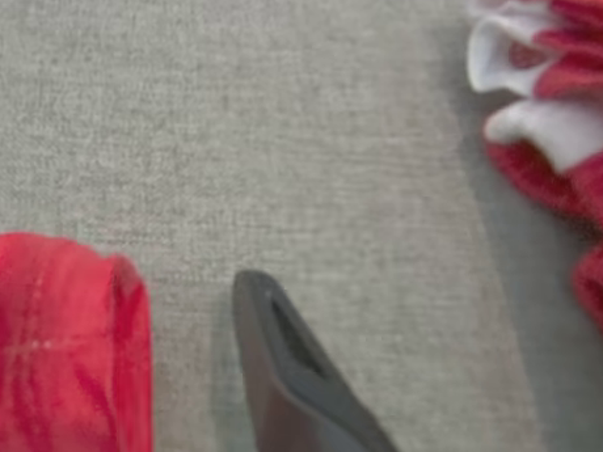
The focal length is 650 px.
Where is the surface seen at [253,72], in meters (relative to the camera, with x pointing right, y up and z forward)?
(-0.010, 0.033, 0.139)

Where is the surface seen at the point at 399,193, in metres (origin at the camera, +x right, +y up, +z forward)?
(0.018, 0.006, 0.135)

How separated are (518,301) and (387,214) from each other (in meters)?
0.028

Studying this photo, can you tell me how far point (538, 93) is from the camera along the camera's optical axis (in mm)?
128

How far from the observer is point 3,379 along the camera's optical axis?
91 mm

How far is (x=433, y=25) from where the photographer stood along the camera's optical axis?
161 mm

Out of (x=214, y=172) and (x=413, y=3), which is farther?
(x=413, y=3)

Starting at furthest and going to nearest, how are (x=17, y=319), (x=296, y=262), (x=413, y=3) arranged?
1. (x=413, y=3)
2. (x=296, y=262)
3. (x=17, y=319)

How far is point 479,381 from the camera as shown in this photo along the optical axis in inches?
4.76

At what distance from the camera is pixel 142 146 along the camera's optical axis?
0.403 feet

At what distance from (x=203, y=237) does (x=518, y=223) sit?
6.1 centimetres

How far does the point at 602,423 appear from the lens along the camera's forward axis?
0.124 metres

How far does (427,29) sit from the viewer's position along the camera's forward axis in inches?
6.30

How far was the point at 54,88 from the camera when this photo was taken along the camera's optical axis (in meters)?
0.124

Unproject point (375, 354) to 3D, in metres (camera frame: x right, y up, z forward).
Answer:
(0.012, -0.022, 0.117)

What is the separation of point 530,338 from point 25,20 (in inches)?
4.61

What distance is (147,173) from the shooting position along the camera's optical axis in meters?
0.120

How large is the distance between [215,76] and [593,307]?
82mm

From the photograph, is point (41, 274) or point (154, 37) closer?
point (41, 274)

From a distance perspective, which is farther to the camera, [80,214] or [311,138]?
[311,138]

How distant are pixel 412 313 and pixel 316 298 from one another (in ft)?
0.056

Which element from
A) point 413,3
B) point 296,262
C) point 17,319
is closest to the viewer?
point 17,319
